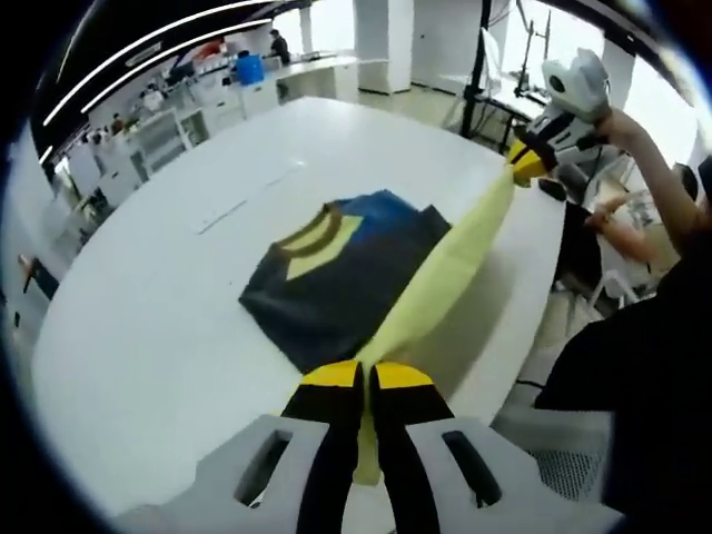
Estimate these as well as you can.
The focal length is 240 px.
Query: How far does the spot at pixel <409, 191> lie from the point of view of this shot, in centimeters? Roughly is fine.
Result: Roughly 45 centimetres.
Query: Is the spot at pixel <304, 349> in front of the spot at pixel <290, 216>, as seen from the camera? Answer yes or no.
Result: yes
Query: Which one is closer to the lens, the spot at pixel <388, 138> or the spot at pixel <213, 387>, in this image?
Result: The spot at pixel <213, 387>, by the look of it.
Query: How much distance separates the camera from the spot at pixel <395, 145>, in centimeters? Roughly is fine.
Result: The depth is 57 centimetres.
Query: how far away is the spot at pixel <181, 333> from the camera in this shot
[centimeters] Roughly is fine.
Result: 27 centimetres from the camera.
